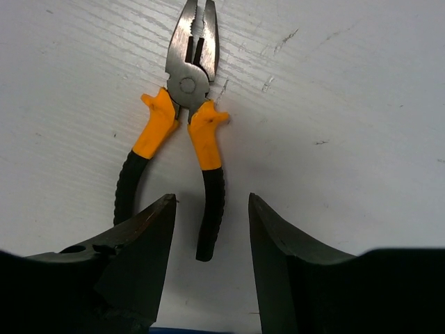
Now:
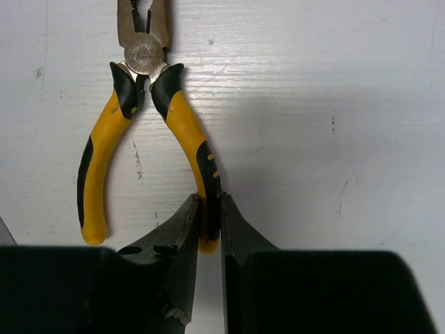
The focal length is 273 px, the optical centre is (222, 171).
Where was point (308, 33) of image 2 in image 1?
out of view
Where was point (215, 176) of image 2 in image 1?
moved
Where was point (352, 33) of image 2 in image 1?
out of view
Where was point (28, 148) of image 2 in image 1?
out of view
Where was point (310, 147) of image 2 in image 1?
out of view
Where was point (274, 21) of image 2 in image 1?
out of view
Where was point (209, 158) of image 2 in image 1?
moved
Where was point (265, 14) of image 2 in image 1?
out of view
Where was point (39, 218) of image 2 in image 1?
out of view
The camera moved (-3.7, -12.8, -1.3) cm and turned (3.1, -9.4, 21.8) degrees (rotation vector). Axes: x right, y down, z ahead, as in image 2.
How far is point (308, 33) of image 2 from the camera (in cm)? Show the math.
In image 1: out of view, so can't triangulate
Depth by eye ≈ 13.1 cm
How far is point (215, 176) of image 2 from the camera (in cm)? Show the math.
In image 1: it moved, so can't triangulate
Depth by eye ≈ 13.6 cm
